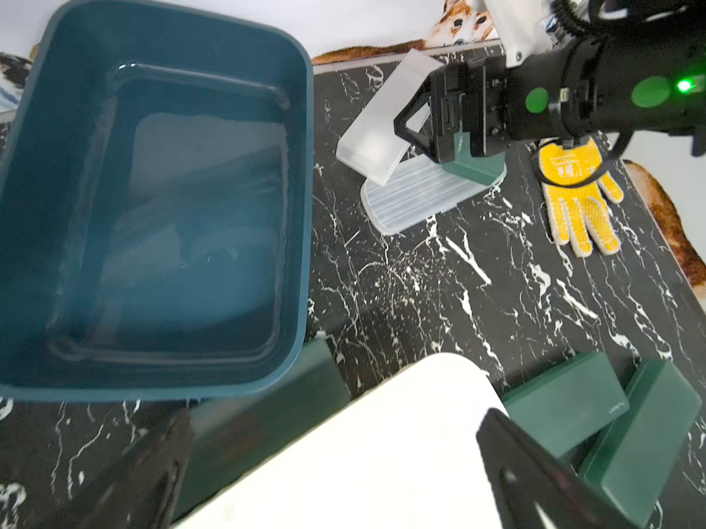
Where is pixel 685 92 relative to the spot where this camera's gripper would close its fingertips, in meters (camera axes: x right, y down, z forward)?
(0.161, -0.124, 0.050)

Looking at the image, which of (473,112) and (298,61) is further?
(298,61)

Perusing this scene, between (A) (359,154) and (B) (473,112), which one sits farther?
(A) (359,154)

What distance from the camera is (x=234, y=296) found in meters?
0.312

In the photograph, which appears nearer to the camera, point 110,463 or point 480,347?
point 110,463

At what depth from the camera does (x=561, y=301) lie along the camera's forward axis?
16.60 inches

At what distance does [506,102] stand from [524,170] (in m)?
0.291

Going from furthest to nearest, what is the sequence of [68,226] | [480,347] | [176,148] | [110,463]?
1. [480,347]
2. [176,148]
3. [68,226]
4. [110,463]

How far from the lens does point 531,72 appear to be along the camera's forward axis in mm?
197

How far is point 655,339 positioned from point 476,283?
29.1cm

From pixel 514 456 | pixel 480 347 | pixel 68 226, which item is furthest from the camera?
pixel 480 347

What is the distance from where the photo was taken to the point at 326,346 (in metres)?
0.300

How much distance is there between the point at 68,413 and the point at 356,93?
1.528 ft

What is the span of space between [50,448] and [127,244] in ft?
0.587

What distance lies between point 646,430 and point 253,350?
47.3 cm

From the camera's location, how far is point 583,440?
15.09 inches

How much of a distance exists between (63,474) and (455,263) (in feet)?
1.451

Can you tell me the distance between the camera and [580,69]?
0.574ft

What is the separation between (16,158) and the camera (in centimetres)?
23.4

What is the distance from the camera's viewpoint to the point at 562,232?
44.1cm

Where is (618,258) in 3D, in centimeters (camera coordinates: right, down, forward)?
(39.9, -0.9, 46.7)

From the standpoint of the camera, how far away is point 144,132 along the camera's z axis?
32.5cm

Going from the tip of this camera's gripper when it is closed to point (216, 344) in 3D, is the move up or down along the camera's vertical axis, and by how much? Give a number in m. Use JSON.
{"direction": "down", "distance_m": 0.028}

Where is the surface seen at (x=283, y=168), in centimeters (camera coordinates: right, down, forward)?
(-8.6, -11.1, 35.9)

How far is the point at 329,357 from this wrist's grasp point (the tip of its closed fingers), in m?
0.207

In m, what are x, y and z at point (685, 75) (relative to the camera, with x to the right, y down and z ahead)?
(0.155, -0.083, 0.144)

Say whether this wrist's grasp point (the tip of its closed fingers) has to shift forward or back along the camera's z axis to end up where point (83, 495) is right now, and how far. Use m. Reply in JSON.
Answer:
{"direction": "back", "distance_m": 0.036}
